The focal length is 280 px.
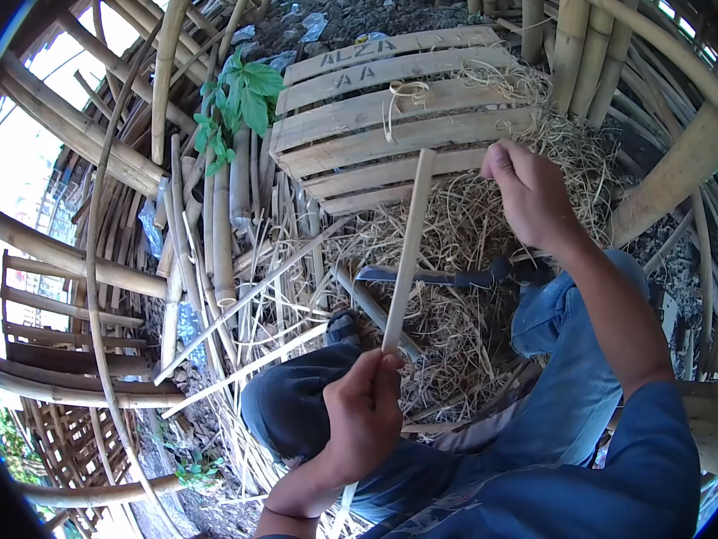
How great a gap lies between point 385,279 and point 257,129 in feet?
2.61

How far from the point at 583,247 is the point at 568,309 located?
0.16 m

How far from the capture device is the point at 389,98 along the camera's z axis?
1.571ft

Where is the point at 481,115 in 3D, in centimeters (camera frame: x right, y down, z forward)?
(23.8, -30.1, 43.9)

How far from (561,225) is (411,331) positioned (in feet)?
1.85

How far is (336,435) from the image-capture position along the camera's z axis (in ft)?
0.73

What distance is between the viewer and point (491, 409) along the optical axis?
463mm

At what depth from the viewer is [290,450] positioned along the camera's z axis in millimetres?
288

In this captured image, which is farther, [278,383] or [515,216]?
[278,383]

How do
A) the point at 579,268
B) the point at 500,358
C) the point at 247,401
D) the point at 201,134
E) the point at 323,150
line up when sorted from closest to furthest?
1. the point at 579,268
2. the point at 247,401
3. the point at 323,150
4. the point at 500,358
5. the point at 201,134

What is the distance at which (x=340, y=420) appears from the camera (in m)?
0.22

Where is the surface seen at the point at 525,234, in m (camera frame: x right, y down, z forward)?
(0.145, -0.029, 0.208)

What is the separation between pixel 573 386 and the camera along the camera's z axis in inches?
10.37

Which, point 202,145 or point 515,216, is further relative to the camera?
point 202,145

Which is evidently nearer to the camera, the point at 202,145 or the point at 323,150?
the point at 323,150

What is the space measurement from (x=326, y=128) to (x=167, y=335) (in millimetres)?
1127

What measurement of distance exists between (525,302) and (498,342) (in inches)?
5.82

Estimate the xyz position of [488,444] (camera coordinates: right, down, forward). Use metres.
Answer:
(0.241, 0.340, 0.406)

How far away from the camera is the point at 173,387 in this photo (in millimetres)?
1020

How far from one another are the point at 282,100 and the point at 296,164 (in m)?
0.19

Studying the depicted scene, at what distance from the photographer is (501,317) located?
25.96 inches

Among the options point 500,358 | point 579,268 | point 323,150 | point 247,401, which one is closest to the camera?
point 579,268

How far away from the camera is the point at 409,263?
0.23m
